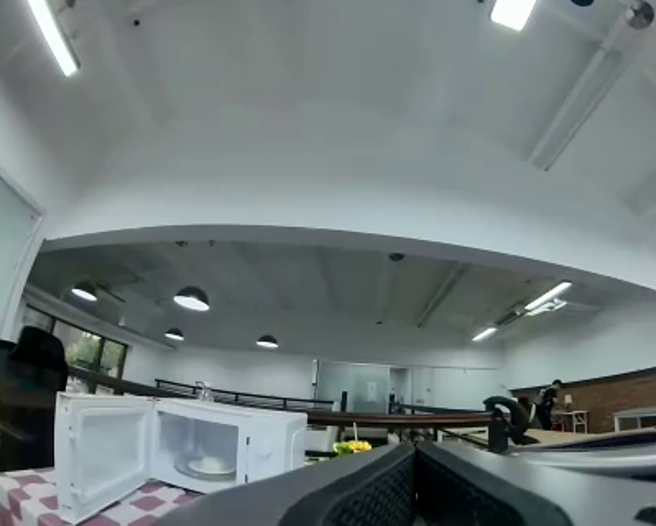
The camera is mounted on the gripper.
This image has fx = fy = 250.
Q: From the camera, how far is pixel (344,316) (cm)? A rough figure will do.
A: 574 cm
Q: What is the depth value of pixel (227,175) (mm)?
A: 2157 mm
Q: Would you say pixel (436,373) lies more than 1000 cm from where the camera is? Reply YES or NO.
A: NO
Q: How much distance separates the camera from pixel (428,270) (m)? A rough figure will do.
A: 3.89 m
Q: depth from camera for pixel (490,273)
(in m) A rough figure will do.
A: 3.56 m
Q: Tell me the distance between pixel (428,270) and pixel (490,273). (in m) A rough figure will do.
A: 1.09 m
